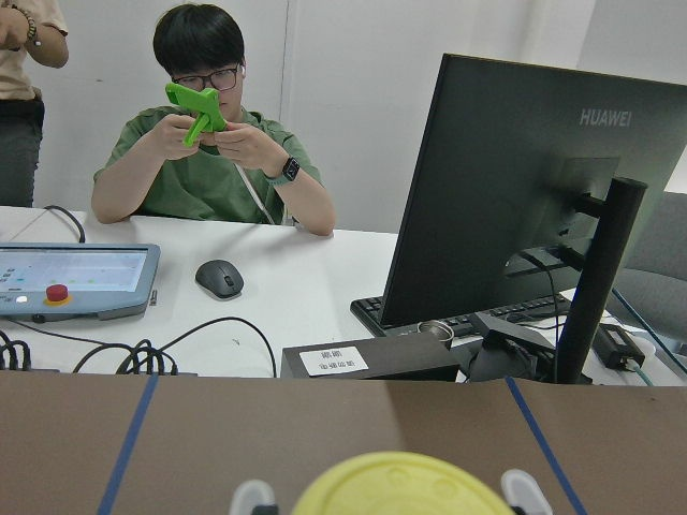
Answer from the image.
depth to pixel column 303, row 256 = 106.4 centimeters
pixel column 330, row 487-pixel column 444, row 311 closer to camera = Pixel column 330, row 487
farther from camera (pixel column 466, row 205 vs pixel column 519, row 43) = Pixel column 519, row 43
viewer distance to pixel column 566, row 466 = 48.1 centimeters
camera depth of pixel column 294, row 447 = 46.0 centimeters
